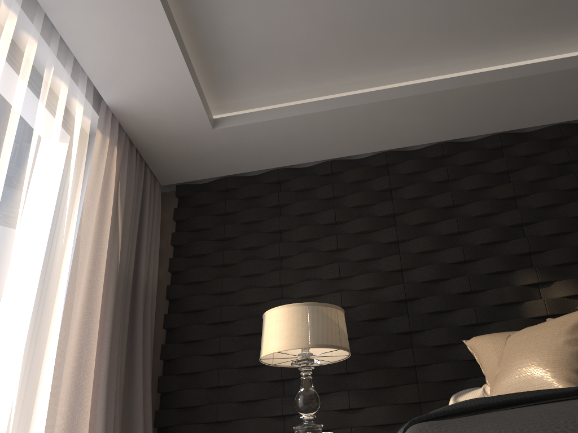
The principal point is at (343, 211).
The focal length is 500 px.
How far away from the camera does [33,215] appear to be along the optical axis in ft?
7.17

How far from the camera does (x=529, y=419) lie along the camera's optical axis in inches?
33.2

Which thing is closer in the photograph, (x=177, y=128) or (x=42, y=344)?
(x=42, y=344)

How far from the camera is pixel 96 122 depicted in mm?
3060

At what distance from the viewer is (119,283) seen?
2.84 m

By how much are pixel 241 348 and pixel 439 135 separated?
1942mm

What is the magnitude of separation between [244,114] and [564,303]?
7.48ft

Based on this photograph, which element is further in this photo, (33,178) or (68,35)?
(68,35)

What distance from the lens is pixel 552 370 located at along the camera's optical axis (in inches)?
67.7

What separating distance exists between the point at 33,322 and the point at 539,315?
2600 millimetres

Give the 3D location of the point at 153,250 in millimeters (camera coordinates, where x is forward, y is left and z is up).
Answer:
(3432, 1312, -270)

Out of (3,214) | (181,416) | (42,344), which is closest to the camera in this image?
(3,214)

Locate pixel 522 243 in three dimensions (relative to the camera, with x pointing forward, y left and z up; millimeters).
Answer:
(3093, -1113, -198)

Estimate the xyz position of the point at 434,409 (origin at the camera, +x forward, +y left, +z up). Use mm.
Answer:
(2782, -507, -1108)

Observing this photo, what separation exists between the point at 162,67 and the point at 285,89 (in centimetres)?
79

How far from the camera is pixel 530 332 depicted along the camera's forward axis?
6.42 feet

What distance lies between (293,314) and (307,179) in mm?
1363

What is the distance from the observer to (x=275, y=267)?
11.0 ft

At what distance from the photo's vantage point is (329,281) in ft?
10.6

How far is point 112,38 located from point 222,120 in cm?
87

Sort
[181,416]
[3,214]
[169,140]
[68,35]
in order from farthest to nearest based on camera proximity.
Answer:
[169,140] → [181,416] → [68,35] → [3,214]

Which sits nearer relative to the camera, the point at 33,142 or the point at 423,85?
the point at 33,142

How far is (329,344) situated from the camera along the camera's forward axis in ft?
7.80
